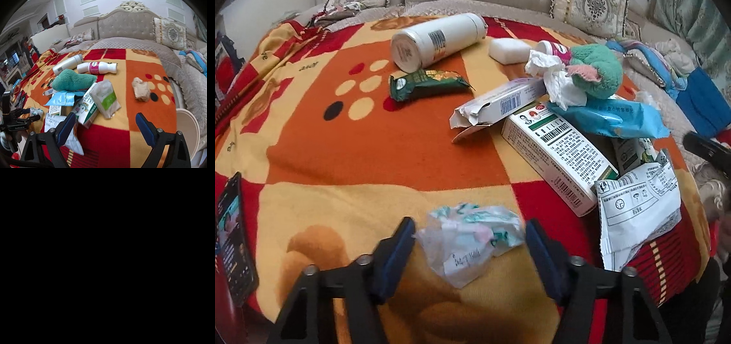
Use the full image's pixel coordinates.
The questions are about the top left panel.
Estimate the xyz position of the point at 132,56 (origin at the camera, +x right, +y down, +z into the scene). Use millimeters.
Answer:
(153, -189, 384)

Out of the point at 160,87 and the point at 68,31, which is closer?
the point at 160,87

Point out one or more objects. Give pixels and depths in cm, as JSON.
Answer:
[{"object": "green-and-white carton", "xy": [88, 108], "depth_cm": 17.2}, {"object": "grey sachet", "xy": [107, 98], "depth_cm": 17.5}, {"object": "pink-labelled bottle", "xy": [98, 67], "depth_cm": 28.4}, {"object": "beige paper wad", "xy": [141, 90], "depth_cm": 18.3}]

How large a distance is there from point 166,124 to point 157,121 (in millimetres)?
28

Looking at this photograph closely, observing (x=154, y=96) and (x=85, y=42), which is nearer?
(x=154, y=96)

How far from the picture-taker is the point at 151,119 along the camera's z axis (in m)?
0.16

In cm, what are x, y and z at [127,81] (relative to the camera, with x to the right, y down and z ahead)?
(7.9, -3.6, 26.4)

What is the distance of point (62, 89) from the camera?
7.18 inches

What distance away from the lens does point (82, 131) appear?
173mm

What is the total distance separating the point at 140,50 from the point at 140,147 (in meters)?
0.53

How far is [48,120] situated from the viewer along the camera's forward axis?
15.7 cm

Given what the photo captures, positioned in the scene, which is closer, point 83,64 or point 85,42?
point 83,64

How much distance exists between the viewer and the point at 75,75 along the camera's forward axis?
0.646ft

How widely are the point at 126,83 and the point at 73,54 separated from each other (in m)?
0.55

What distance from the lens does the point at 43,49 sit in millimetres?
1179

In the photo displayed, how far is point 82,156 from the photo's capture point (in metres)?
0.13

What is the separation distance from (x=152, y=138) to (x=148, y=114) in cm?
13.1

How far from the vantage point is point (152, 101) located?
0.639 feet
